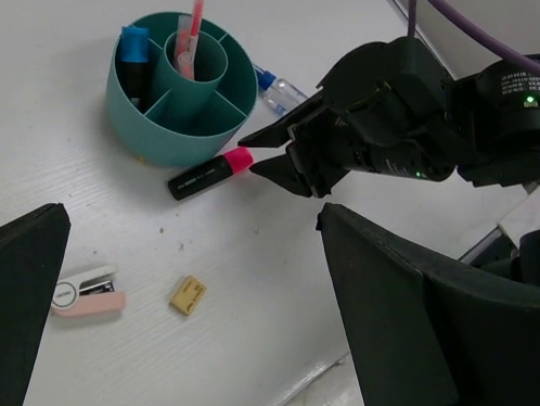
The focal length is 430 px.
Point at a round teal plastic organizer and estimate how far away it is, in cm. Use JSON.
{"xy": [191, 117], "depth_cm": 44.0}
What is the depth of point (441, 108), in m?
0.28
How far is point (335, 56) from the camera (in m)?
0.64
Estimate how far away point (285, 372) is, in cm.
42.3
